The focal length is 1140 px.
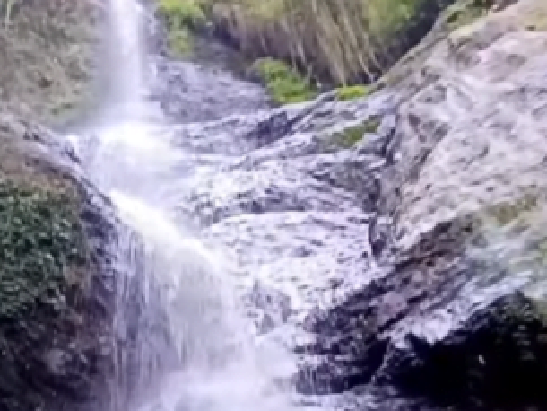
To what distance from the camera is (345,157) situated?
1006 cm

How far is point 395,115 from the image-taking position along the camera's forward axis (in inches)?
402

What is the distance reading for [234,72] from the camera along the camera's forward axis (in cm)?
1660

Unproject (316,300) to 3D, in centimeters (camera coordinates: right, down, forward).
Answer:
(29, 66, 794)

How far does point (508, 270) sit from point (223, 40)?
1195cm

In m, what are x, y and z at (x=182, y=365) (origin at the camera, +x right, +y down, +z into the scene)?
(-0.62, 1.08, 7.66)

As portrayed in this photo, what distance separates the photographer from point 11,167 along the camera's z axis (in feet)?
25.9

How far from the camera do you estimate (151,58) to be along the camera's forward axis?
57.1 ft

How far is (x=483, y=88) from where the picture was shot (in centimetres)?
900

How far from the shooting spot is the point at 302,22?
15029mm

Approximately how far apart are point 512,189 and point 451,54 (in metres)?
2.97

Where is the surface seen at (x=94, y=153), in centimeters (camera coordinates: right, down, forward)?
(-175, -51, 1103)

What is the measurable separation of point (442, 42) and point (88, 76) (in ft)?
21.4

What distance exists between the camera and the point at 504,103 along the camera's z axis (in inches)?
338

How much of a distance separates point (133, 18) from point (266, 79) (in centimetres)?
461

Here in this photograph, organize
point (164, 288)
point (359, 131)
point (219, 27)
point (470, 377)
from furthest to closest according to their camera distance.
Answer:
point (219, 27) → point (359, 131) → point (164, 288) → point (470, 377)

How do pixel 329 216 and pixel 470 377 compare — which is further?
pixel 329 216

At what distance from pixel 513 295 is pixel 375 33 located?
736 cm

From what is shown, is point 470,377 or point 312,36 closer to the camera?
point 470,377

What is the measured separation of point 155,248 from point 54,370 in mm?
1512

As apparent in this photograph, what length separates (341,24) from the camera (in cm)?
1403

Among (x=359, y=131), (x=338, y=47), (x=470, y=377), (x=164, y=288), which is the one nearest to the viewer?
(x=470, y=377)
